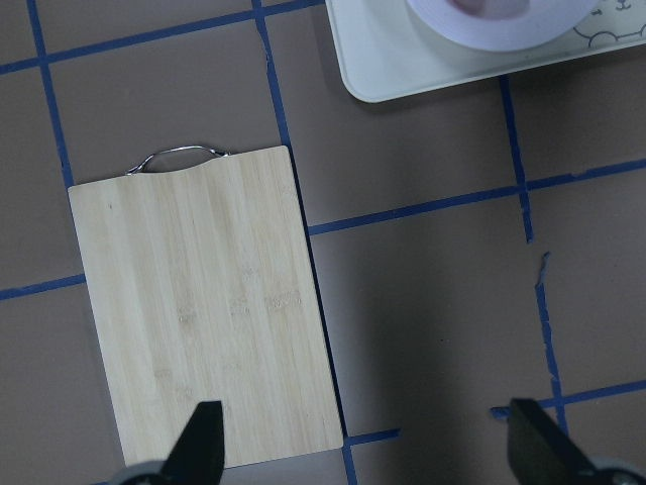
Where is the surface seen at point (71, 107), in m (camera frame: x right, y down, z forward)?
(-0.276, -0.149, 0.508)

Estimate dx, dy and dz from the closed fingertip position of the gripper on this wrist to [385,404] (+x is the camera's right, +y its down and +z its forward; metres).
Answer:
(0.053, 0.119, 0.356)

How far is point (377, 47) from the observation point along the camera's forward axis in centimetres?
49.6

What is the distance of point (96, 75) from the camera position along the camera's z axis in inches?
19.90

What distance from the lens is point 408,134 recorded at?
0.50m

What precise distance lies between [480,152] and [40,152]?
477 mm

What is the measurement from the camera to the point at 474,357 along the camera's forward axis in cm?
50.9

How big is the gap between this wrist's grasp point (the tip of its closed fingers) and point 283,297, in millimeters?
352

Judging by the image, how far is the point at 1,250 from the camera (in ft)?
1.69

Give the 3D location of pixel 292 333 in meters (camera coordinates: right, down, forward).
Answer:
(-0.036, 0.097, 0.509)

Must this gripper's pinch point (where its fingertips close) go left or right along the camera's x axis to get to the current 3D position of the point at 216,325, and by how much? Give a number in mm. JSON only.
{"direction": "left", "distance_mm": 131}

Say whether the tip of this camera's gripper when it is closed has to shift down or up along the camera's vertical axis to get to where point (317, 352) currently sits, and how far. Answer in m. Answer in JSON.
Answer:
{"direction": "down", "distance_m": 0.060}

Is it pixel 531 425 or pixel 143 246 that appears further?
pixel 143 246

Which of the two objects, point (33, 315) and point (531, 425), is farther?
point (33, 315)

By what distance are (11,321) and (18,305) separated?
0.066 feet

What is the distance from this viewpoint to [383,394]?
0.52 meters

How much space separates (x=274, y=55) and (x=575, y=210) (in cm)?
36.2

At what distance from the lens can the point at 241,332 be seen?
0.51m

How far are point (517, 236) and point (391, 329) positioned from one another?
168mm

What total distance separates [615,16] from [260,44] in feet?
1.23

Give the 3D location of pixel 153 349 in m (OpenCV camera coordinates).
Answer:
(-0.188, 0.114, 0.512)

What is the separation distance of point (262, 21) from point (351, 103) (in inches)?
5.08

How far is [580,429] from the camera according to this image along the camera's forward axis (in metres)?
0.51

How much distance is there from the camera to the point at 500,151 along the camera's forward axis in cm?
49.9

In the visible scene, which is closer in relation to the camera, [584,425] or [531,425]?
[531,425]
